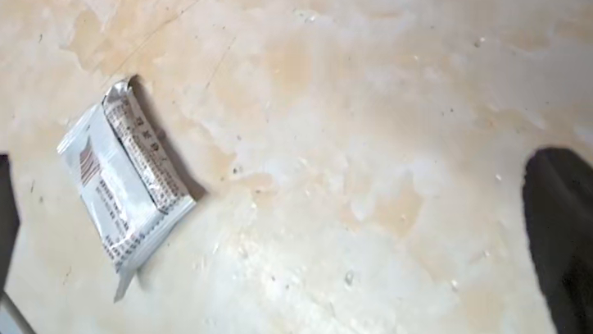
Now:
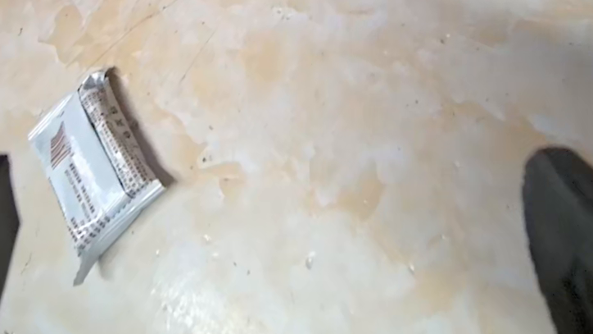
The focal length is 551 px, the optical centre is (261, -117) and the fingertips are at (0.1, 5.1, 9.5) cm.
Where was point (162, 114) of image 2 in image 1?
[189, 124]
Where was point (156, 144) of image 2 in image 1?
[185, 154]
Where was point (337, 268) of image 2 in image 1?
[378, 284]
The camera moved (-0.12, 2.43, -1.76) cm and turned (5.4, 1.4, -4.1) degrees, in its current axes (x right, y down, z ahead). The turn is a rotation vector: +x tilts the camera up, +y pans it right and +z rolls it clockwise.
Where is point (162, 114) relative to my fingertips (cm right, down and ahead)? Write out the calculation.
Same point in image 1: (189, 124)
Lens distortion: small
Without the rotation = (189, 124) rotated by (-5.4, -1.4, 4.1) degrees = (152, 183)
Parallax in y = 183 - 114 = 69 px
Pixels from centre = 183 - (-117) = 300 px
Depth = (focal length * move down - pixels from centre * move ahead) / parallax = (551 * 2.43 - 300 * (-1.76)) / 69 = (1338.93 - (-528)) / 69 = 1866.93 / 69 = 27.1 cm
Right of the camera: about -4.9 cm
Down from the camera: about 10.6 cm
Offset = (right, down, depth) - fingertips = (-4.9, 10.6, 27.1) - (0.1, 5.1, 9.5) = (-5.0, 5.5, 17.6) cm
Would the fingertips close on that exact spot? no
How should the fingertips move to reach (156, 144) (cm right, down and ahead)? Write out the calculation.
Same point in image 1: (185, 154)
Lens distortion: small
Without the rotation = (185, 154) rotated by (-5.4, -1.4, 4.1) degrees = (145, 216)
Parallax in y = 216 - 144 = 72 px
Pixels from centre = 216 - (-117) = 333 px
Depth = (focal length * move down - pixels from centre * move ahead) / parallax = (551 * 2.43 - 333 * (-1.76)) / 72 = (1338.93 - (-586.08)) / 72 = 1925.01 / 72 = 26.7 cm
Right of the camera: about -5.1 cm
Down from the camera: about 11.8 cm
Offset = (right, down, depth) - fingertips = (-5.1, 11.8, 26.7) - (0.1, 5.1, 9.5) = (-5.2, 6.7, 17.2) cm
Would the fingertips close on that exact spot? no
